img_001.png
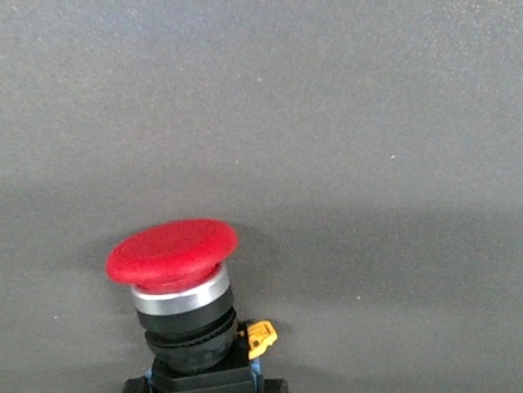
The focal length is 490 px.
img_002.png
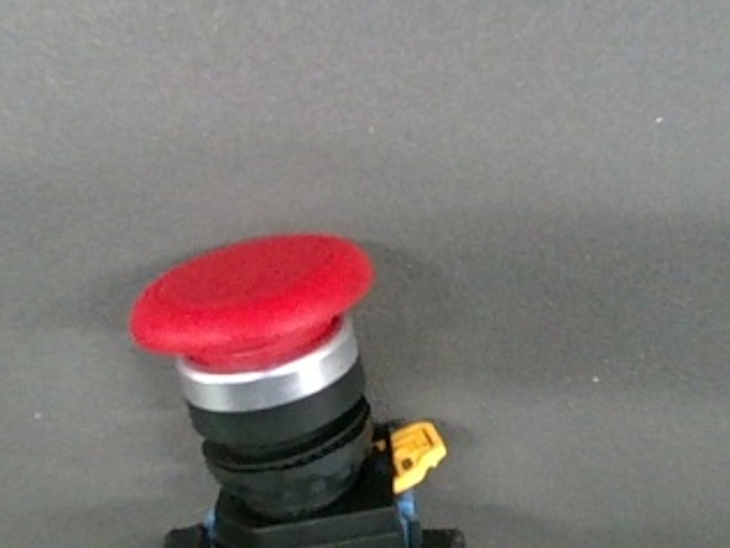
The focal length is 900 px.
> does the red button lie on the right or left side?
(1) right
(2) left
(2)
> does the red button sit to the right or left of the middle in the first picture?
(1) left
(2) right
(1)
